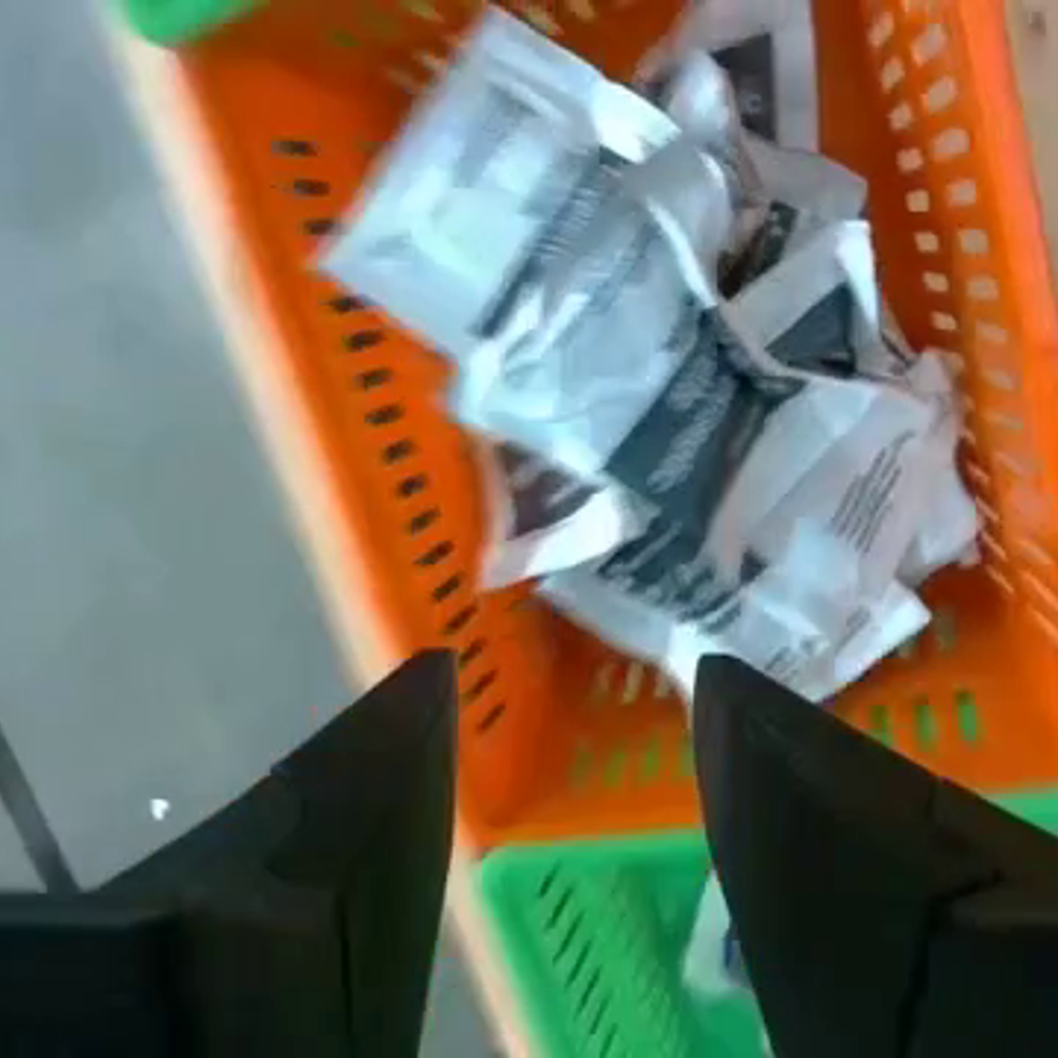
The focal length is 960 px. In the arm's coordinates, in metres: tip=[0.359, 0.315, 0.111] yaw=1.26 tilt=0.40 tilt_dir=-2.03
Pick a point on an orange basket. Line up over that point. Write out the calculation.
Orange basket: at (997, 700)
Where the gripper would land: (697, 567)
Gap right in the picture: about 0.047 m
Gap up in the picture: about -0.019 m
Picture right, in the arm's axes = (cos(yaw), sin(yaw)) = (cos(1.26), sin(1.26)) = (0.306, 0.952)
Picture up, in the arm's axes = (-sin(yaw), cos(yaw)) = (-0.952, 0.306)
Move = gap right * picture right + gap up * picture up = 0.047 * (0.306, 0.952) + (-0.019) * (-0.952, 0.306) = (0.032, 0.039) m
Goal = tip + move = (0.359, 0.315) + (0.032, 0.039) = (0.391, 0.354) m
Length of the move = sqrt(0.032^2 + 0.039^2) = 0.050 m
Lined up before the move (within 0.02 m)? 0.050 >= 0.02, so no
